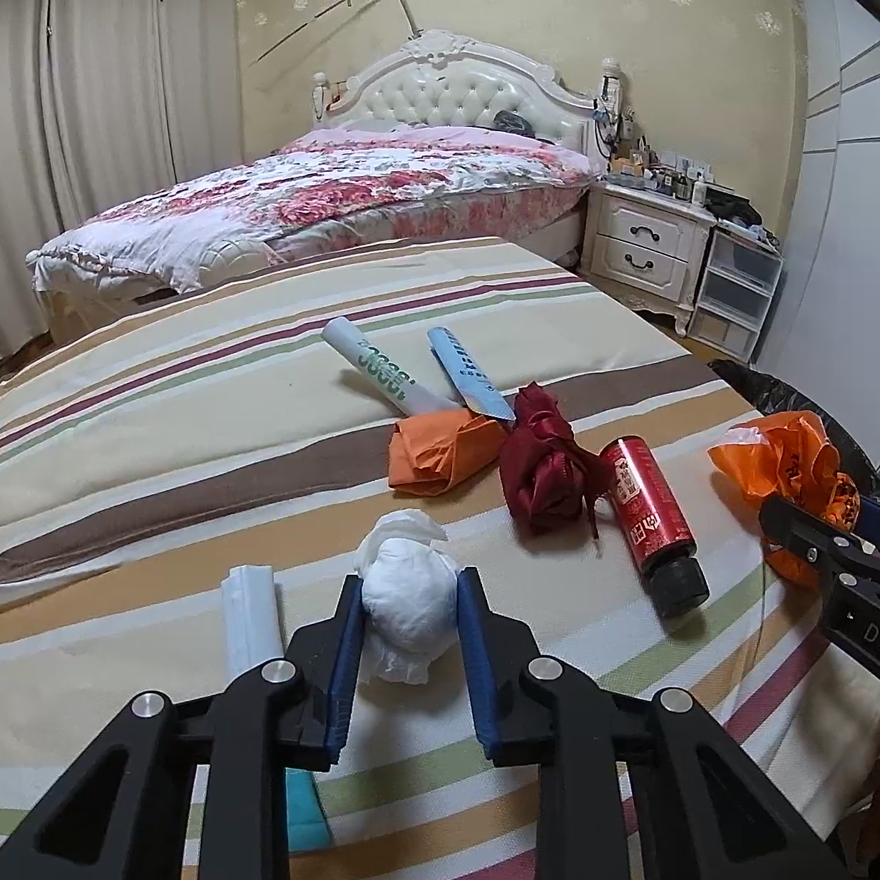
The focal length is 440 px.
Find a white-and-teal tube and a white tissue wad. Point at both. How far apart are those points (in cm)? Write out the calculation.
White-and-teal tube: at (251, 628), depth ≈ 12.8 cm
White tissue wad: at (408, 607), depth ≈ 10.8 cm
Offset across the image ≈ 5.3 cm
Depth offset = 12.8 - 10.8 = 2.0 cm
Total distance = √(offset across the image² + depth offset²) = √(5.3² + 2.0²) = 5.7 cm
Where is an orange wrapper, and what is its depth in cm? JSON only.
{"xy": [433, 457], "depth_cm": 16.8}
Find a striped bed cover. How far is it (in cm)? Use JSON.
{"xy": [119, 457], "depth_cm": 19.7}
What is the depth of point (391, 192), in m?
0.691
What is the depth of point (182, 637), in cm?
13.3
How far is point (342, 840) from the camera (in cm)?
9.1
